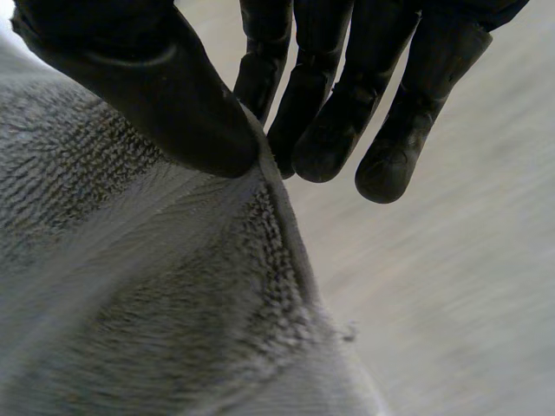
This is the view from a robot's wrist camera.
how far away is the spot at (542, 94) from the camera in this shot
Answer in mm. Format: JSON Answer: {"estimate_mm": 455}
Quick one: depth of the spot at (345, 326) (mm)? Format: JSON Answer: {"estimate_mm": 549}
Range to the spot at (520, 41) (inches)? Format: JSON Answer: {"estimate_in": 19}
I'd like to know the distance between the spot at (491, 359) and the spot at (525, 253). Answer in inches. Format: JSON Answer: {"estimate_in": 6}
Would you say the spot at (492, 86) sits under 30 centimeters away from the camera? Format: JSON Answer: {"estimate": false}
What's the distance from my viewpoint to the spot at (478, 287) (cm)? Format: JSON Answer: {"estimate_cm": 47}
